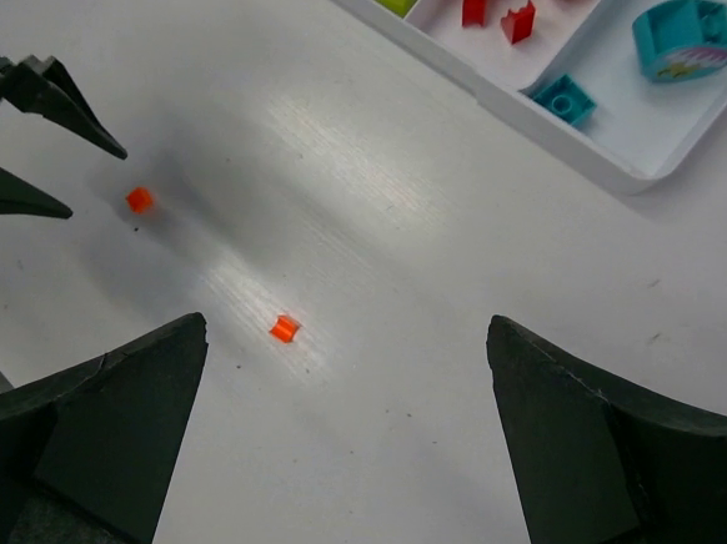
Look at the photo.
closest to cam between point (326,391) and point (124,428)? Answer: Point (124,428).
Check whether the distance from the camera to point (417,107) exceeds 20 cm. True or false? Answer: True.
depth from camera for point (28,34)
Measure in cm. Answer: Approx. 46.5 cm.
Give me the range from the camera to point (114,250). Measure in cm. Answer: Approx. 42.3 cm.
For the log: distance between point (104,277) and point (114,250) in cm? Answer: Approx. 2.5 cm.
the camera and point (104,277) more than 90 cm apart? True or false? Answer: False.
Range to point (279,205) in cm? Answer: Approx. 39.1 cm.
